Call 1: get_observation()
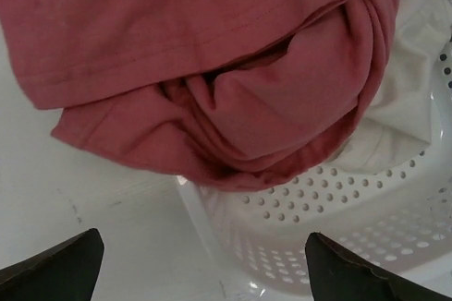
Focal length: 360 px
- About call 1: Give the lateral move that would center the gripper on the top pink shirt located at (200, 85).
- Left: 0.4 cm.
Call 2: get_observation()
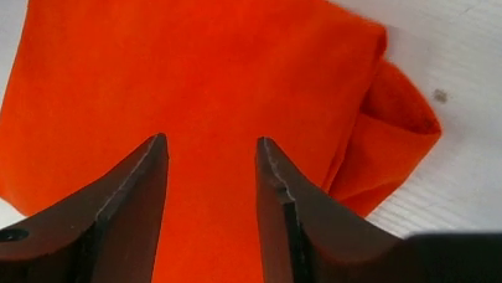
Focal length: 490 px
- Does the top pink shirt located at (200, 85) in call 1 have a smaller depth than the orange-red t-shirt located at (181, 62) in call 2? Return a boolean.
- True
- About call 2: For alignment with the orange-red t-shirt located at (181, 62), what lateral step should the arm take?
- Left: 2.0 cm.
